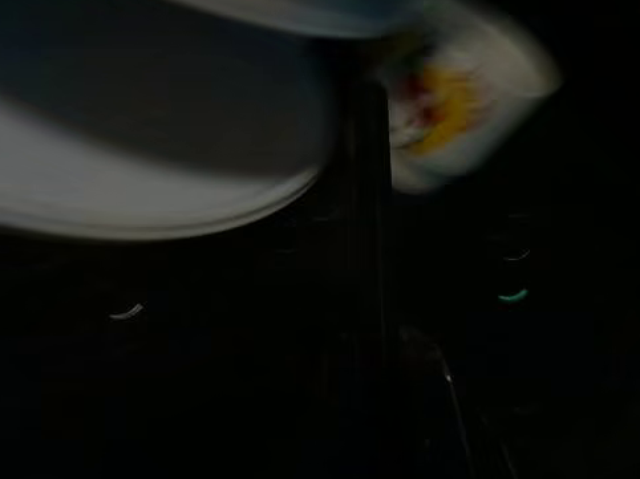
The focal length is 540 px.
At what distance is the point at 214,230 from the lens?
202 mm

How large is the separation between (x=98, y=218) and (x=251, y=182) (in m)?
0.060

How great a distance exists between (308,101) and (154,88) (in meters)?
0.077

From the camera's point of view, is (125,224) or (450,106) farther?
(450,106)

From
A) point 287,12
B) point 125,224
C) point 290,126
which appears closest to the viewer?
point 287,12

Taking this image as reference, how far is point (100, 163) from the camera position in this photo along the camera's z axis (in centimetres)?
18.5

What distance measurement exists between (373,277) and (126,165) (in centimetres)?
12.3

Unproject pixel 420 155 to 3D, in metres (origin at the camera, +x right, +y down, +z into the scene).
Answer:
(0.053, -0.043, 0.277)

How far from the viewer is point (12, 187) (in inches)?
6.67

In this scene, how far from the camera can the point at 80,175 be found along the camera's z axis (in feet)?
0.592

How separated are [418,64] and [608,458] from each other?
0.677ft

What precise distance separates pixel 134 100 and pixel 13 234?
64 mm

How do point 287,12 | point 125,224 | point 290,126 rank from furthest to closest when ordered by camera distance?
point 290,126, point 125,224, point 287,12

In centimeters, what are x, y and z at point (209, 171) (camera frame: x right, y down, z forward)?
(-4.2, -2.6, 20.7)

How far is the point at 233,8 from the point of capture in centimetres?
12.6

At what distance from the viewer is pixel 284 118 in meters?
0.241

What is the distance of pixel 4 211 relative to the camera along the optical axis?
169 mm

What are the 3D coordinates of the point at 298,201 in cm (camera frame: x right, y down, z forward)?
(-1.0, -1.7, 24.6)

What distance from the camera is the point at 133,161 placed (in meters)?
0.192

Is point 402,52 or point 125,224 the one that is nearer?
point 125,224

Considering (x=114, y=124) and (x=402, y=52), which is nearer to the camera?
(x=114, y=124)

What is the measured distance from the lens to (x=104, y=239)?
0.187m
